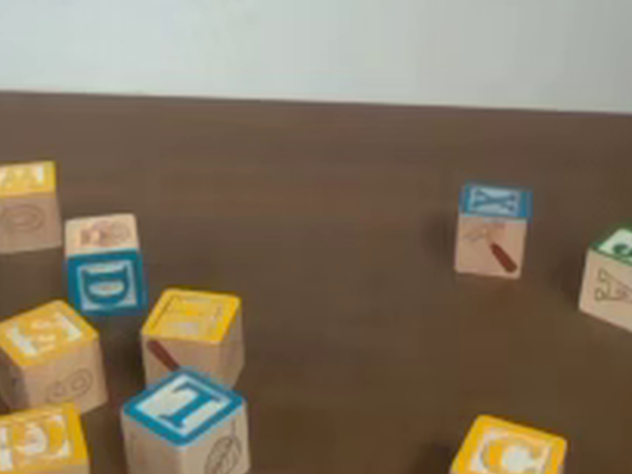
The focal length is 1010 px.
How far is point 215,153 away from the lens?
56.8 cm

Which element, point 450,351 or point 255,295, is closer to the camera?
point 450,351

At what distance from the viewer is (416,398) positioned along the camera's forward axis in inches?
15.07

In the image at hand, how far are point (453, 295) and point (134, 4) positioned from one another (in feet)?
0.95

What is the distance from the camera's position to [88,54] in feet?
2.05

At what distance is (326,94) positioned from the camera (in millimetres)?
627

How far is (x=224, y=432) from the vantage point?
32.8 cm

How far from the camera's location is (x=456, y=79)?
0.61 metres

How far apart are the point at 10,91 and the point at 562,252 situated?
1.203ft

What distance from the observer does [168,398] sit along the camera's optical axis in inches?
13.16

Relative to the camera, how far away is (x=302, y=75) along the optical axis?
0.62 m

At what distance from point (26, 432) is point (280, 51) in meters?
0.35

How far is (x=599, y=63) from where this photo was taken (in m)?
0.60

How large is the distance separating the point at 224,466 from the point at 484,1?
0.36m

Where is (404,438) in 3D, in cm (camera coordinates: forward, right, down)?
(36.2, 3.2, 7.2)

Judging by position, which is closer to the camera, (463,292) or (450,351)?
(450,351)

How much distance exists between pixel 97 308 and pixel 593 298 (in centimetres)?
21.0

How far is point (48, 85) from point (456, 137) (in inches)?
10.20

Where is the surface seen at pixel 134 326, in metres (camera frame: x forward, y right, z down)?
(0.421, -0.075, 0.037)

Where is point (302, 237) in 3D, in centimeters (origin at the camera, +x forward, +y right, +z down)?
(48.6, -0.6, 0.0)
